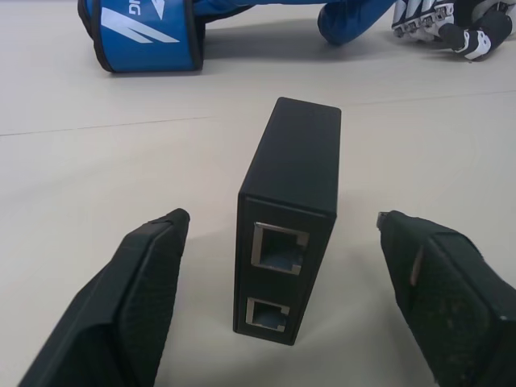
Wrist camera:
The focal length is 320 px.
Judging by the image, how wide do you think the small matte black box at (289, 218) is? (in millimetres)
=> 21
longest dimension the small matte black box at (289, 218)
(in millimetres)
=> 78
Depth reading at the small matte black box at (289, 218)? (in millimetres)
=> 68
